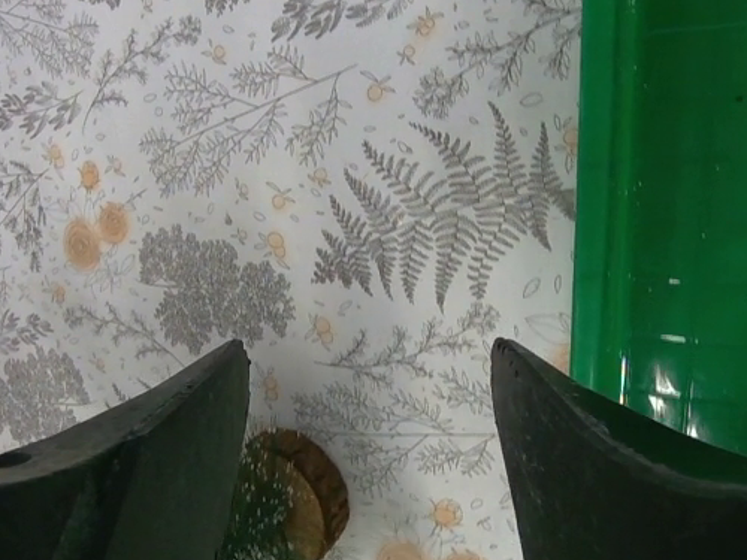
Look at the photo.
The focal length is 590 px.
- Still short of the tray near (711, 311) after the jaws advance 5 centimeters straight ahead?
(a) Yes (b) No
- a
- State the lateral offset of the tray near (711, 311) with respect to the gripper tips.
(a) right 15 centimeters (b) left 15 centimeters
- a
